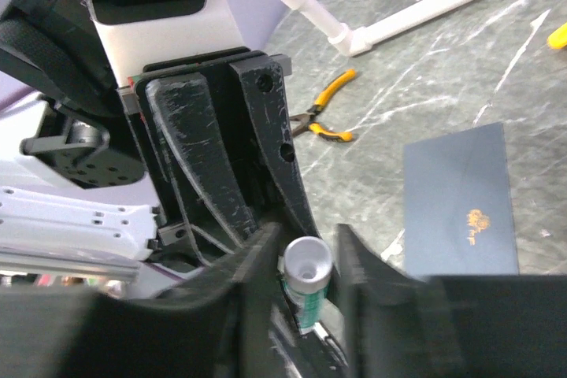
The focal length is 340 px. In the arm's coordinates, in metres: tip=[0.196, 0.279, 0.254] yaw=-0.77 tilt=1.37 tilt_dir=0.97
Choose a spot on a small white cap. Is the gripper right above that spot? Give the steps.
Small white cap: pixel (307, 256)
Where the gripper would land: (484, 292)
Error right in the picture: about 0.001 m
Error up in the picture: about -0.012 m (measured in the arm's xy plane; from this camera angle, the point appears above the landing spot)
Picture right, in the arm's axes = (cos(yaw), sin(yaw)) = (cos(-0.77), sin(-0.77)) = (0.718, -0.696)
Picture up, in the arm's axes = (-sin(yaw), cos(yaw)) = (0.696, 0.718)
Move = error right * picture right + error up * picture up = 0.001 * (0.718, -0.696) + (-0.012) * (0.696, 0.718) = (-0.008, -0.009) m
New position = tip + move = (0.196, 0.279) + (-0.008, -0.009) = (0.188, 0.270) m
Length of the move = sqrt((-0.008)^2 + (-0.009)^2) = 0.012 m
Lined up (within 0.02 m)? 0.012 < 0.02, so yes
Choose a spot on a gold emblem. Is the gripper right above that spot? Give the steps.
Gold emblem: pixel (479, 220)
Where the gripper would land: (484, 292)
Error right in the picture: about 0.009 m
Error up in the picture: about 0.068 m
Picture right, in the arm's axes = (cos(yaw), sin(yaw)) = (cos(-0.77), sin(-0.77)) = (0.718, -0.696)
Picture up, in the arm's axes = (-sin(yaw), cos(yaw)) = (0.696, 0.718)
Move = error right * picture right + error up * picture up = 0.009 * (0.718, -0.696) + 0.068 * (0.696, 0.718) = (0.054, 0.043) m
New position = tip + move = (0.196, 0.279) + (0.054, 0.043) = (0.250, 0.322) m
Length of the move = sqrt(0.054^2 + 0.043^2) = 0.069 m
Lined up (within 0.02 m)? 0.069 >= 0.02, so no
